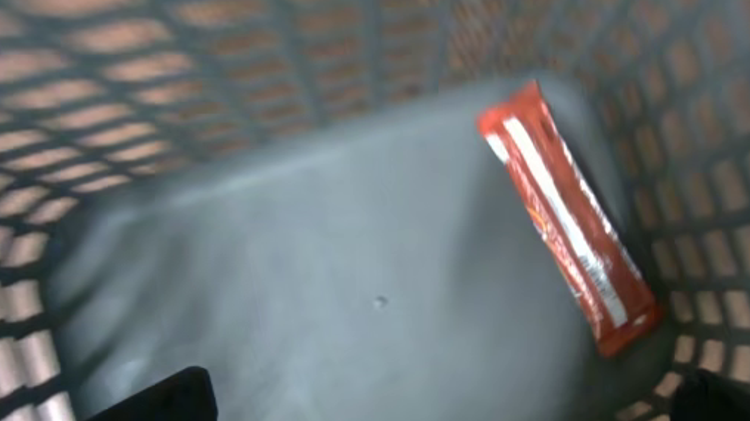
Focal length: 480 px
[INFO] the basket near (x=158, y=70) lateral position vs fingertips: 11.2 cm to the left
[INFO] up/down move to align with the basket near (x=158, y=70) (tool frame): 4.5 cm up
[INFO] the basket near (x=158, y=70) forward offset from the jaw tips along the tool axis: 12.6 cm
